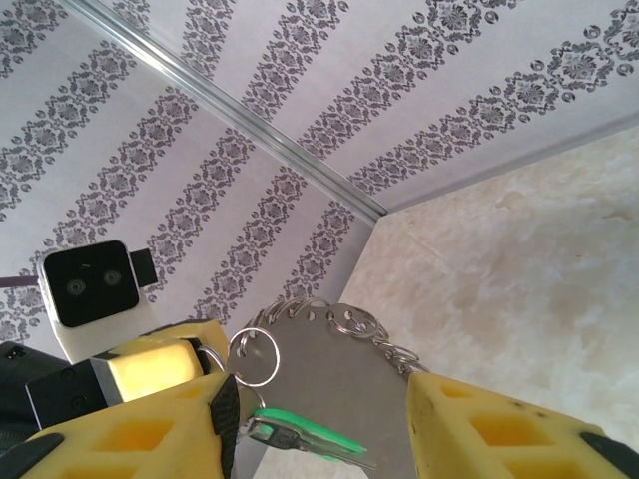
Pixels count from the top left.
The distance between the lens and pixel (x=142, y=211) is 0.720 m.
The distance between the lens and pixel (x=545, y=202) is 0.453 m.
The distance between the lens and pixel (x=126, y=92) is 0.733 m.
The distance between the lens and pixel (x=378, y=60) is 0.542 m.
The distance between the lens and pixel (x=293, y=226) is 0.835 m.
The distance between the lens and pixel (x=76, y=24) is 0.710 m.
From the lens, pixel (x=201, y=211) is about 0.764 m away.
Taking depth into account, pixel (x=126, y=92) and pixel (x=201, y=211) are 0.261 m apart.
